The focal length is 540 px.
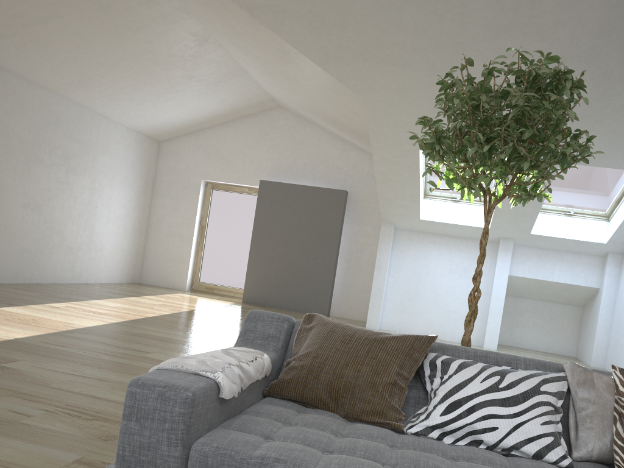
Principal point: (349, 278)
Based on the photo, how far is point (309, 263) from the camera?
9573 millimetres

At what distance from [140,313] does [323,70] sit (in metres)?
3.53

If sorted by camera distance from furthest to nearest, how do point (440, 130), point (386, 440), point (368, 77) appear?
1. point (368, 77)
2. point (440, 130)
3. point (386, 440)

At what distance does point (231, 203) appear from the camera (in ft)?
34.2

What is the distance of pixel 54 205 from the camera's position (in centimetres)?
806

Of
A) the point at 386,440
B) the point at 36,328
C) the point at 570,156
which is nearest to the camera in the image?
the point at 386,440

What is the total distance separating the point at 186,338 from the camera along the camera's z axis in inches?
208

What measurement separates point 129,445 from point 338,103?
6.07 meters

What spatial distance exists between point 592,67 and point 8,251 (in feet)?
24.4

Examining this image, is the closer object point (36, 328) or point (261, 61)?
point (36, 328)

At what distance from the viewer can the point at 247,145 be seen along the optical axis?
10.1 m

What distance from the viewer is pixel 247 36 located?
6090 mm

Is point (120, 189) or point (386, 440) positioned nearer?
point (386, 440)

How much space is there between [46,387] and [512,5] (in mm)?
4429

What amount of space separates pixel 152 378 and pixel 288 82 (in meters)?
6.60

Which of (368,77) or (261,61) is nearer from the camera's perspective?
(368,77)

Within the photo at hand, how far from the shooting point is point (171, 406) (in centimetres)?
146

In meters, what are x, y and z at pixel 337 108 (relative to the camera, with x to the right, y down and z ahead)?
(-0.16, -2.29, 7.25)

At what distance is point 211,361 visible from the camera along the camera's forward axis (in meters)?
1.65

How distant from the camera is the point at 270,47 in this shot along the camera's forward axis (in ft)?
19.7

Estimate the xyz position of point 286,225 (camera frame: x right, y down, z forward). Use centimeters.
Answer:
(-113, -95, 966)

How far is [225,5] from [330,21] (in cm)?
111

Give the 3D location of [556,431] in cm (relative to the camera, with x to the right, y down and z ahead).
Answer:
(68, 50, 178)
